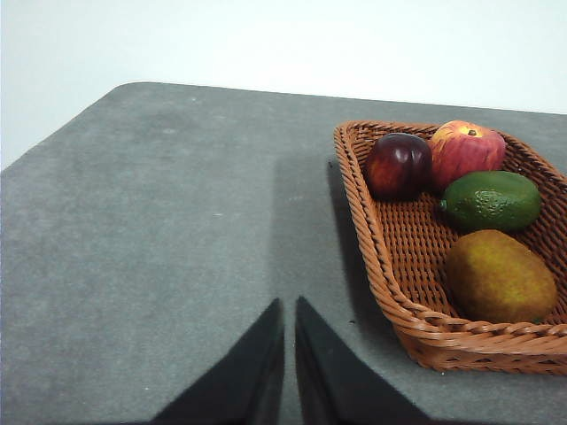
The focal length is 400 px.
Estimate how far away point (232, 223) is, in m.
0.36
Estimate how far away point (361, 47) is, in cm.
67.4
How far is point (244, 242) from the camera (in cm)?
33.9
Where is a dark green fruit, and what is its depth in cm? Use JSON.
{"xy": [491, 201], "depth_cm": 32.8}
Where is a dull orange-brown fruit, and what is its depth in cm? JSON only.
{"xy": [500, 275], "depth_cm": 24.6}
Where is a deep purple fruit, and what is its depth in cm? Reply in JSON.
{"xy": [400, 166], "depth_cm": 36.5}
